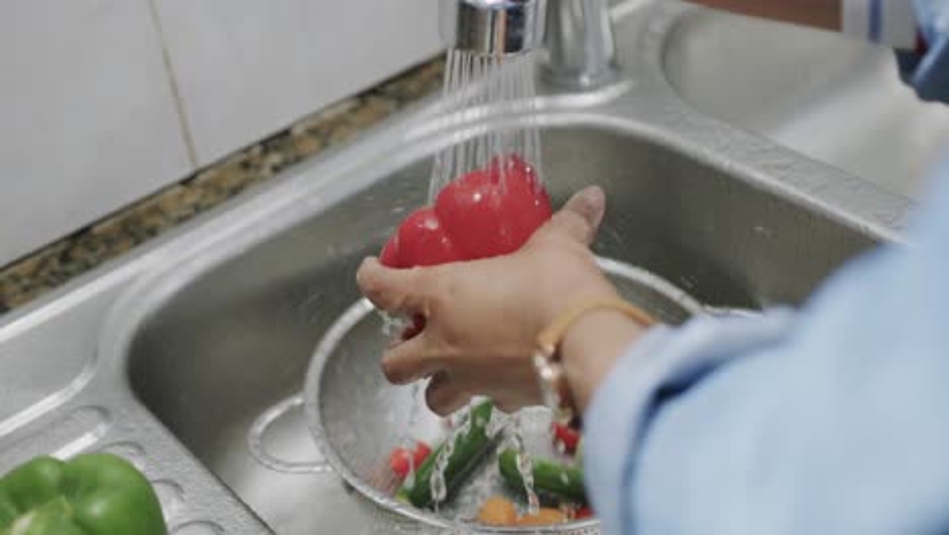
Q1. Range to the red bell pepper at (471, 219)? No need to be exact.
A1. Roughly 89 cm

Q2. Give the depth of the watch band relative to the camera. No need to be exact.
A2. Roughly 72 cm

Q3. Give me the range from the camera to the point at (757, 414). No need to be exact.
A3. Roughly 62 cm

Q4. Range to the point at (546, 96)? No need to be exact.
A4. Roughly 123 cm

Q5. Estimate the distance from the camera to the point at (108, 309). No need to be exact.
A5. Roughly 108 cm

